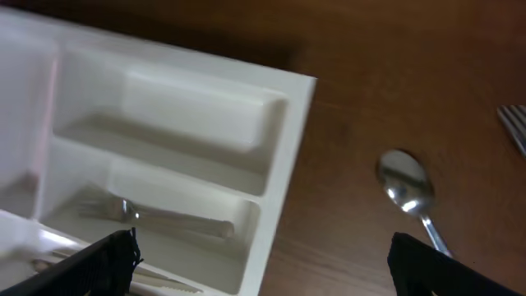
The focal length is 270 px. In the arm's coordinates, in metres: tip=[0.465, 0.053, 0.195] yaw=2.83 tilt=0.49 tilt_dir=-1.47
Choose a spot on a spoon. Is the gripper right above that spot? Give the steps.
Spoon: at (400, 173)
Going straight down, the gripper lands at: (299, 183)
Offset right in the picture: about 0.100 m
Offset up in the picture: about 0.012 m
Picture right, in the arm's axes = (cos(yaw), sin(yaw)) = (cos(2.83), sin(2.83)) = (-0.952, 0.307)
Picture up, in the arm's axes = (-sin(yaw), cos(yaw)) = (-0.307, -0.952)
Move = offset right * picture right + offset up * picture up = 0.100 * (-0.952, 0.307) + 0.012 * (-0.307, -0.952) = (-0.099, 0.019) m
Goal = tip + move = (0.465, 0.053) + (-0.099, 0.019) = (0.366, 0.072) m
Distance to move = sqrt((-0.099)^2 + 0.019^2) = 0.101 m
Lined up (within 0.02 m)? 0.101 >= 0.02, so no
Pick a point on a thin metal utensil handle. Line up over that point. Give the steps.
Thin metal utensil handle: at (437, 241)
Going straight down, the gripper lands at: (299, 183)
Offset right in the picture: about 0.135 m
Offset up in the picture: about -0.054 m
Picture right, in the arm's axes = (cos(yaw), sin(yaw)) = (cos(2.83), sin(2.83)) = (-0.952, 0.307)
Picture up, in the arm's axes = (-sin(yaw), cos(yaw)) = (-0.307, -0.952)
Move = offset right * picture right + offset up * picture up = 0.135 * (-0.952, 0.307) + (-0.054) * (-0.307, -0.952) = (-0.112, 0.093) m
Goal = tip + move = (0.465, 0.053) + (-0.112, 0.093) = (0.353, 0.146) m
Distance to move = sqrt((-0.112)^2 + 0.093^2) = 0.146 m
Lined up already (within 0.02 m)? 0.146 >= 0.02, so no
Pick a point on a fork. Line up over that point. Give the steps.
Fork: at (99, 205)
Going straight down, the gripper lands at: (299, 183)
Offset right in the picture: about -0.241 m
Offset up in the picture: about -0.034 m
Picture right, in the arm's axes = (cos(yaw), sin(yaw)) = (cos(2.83), sin(2.83)) = (-0.952, 0.307)
Picture up, in the arm's axes = (-sin(yaw), cos(yaw)) = (-0.307, -0.952)
Move = offset right * picture right + offset up * picture up = -0.241 * (-0.952, 0.307) + (-0.034) * (-0.307, -0.952) = (0.240, -0.042) m
Goal = tip + move = (0.465, 0.053) + (0.240, -0.042) = (0.705, 0.011) m
Distance to move = sqrt(0.240^2 + (-0.042)^2) = 0.244 m
Lined up already (within 0.02 m)? 0.244 >= 0.02, so no
